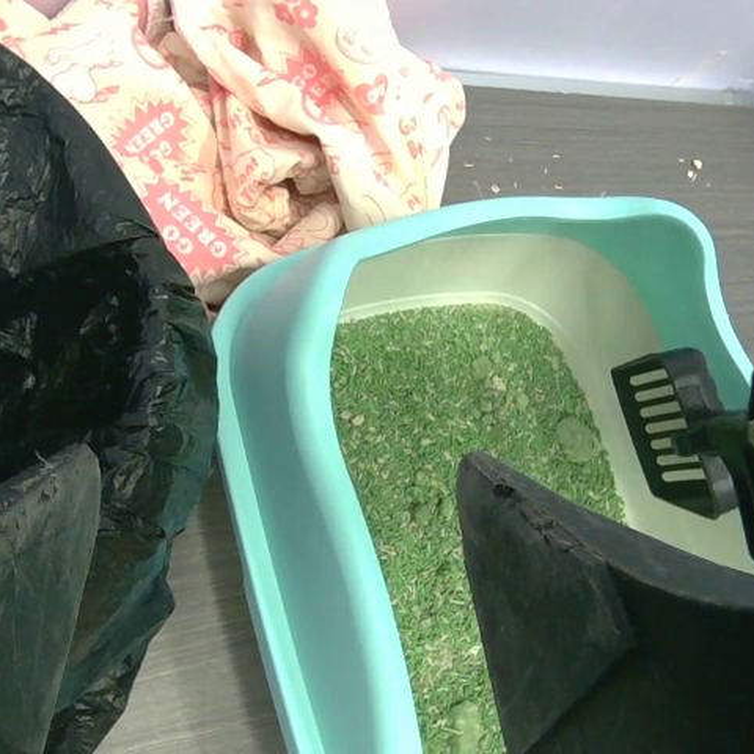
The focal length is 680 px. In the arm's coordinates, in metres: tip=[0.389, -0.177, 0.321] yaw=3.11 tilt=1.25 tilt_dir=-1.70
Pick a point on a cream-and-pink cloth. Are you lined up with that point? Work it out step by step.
Cream-and-pink cloth: at (270, 117)
Going straight down, the gripper lands at: (152, 571)
Offset right in the image: about 0.046 m
Offset up in the image: about 0.272 m
Image right, in the arm's axes = (cos(yaw), sin(yaw)) = (cos(3.11), sin(3.11)) = (-1.000, 0.032)
Image up, in the arm's axes = (-sin(yaw), cos(yaw)) = (-0.032, -1.000)
Move = offset right * image right + offset up * image up = 0.046 * (-1.000, 0.032) + 0.272 * (-0.032, -1.000) = (-0.055, -0.271) m
Target = tip + move = (0.389, -0.177) + (-0.055, -0.271) = (0.334, -0.448) m
Length of the move = sqrt((-0.055)^2 + (-0.271)^2) = 0.277 m
Lined up (within 0.02 m)? 0.277 >= 0.02, so no
